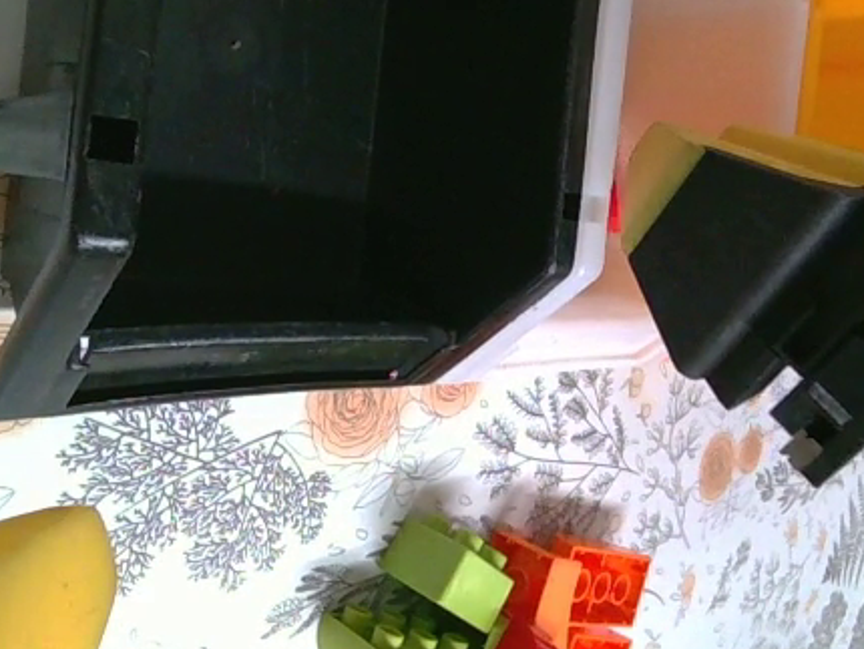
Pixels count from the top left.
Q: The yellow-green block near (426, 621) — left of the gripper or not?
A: Yes
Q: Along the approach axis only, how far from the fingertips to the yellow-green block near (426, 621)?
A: 11.5 centimetres
